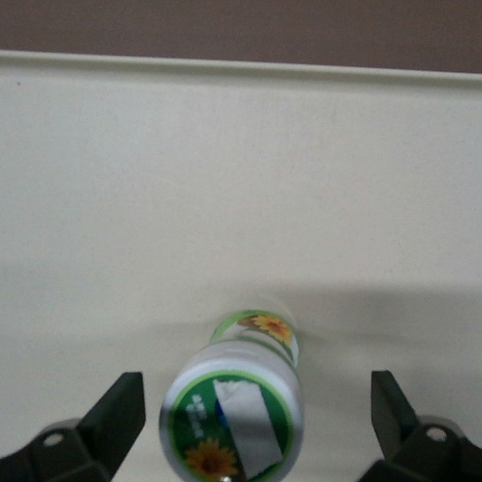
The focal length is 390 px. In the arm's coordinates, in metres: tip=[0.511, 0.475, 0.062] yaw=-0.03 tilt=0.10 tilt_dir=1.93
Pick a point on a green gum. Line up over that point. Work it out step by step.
Green gum: pixel (237, 417)
Spot straight below the gripper: (259, 374)
Offset right in the picture ≈ -0.004 m
Offset up in the picture ≈ -0.003 m
Picture right, in the arm's axes = (cos(yaw), sin(yaw)) = (cos(-0.03), sin(-0.03)) = (1.000, -0.030)
Picture up, in the arm's axes = (-sin(yaw), cos(yaw)) = (0.030, 1.000)
Move = offset right × picture right + offset up × picture up = -0.004 × (1.000, -0.030) + (-0.003) × (0.030, 1.000) = (-0.004, -0.003) m
New position = tip + move = (0.511, 0.475) + (-0.004, -0.003) = (0.507, 0.472) m
Distance to move = √((-0.004)² + (-0.003)²) = 0.005 m
Lined up already (within 0.02 m)? 0.005 < 0.02, so yes
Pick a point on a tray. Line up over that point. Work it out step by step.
Tray: pixel (439, 200)
Spot straight below the gripper: (259, 374)
Offset right in the picture ≈ 0.096 m
Offset up in the picture ≈ 0.073 m
Picture right, in the arm's axes = (cos(yaw), sin(yaw)) = (cos(-0.03), sin(-0.03)) = (1.000, -0.030)
Picture up, in the arm's axes = (-sin(yaw), cos(yaw)) = (0.030, 1.000)
Move = offset right × picture right + offset up × picture up = 0.096 × (1.000, -0.030) + 0.073 × (0.030, 1.000) = (0.098, 0.070) m
New position = tip + move = (0.511, 0.475) + (0.098, 0.070) = (0.609, 0.545) m
Distance to move = √(0.098² + 0.070²) = 0.120 m
Lined up already (within 0.02 m)? 0.120 ≥ 0.02, so no
